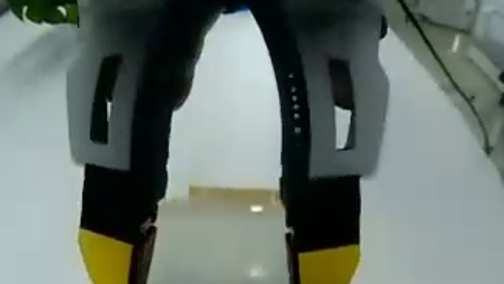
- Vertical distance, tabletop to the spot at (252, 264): 0 mm
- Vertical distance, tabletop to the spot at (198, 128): 0 mm
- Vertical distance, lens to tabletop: 219 mm
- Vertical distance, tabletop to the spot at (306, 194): 146 mm
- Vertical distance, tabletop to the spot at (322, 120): 164 mm
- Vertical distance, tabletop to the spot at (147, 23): 187 mm
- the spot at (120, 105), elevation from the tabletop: 166 mm
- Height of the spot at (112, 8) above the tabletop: 193 mm
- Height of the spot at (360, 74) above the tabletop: 175 mm
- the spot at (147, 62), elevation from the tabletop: 177 mm
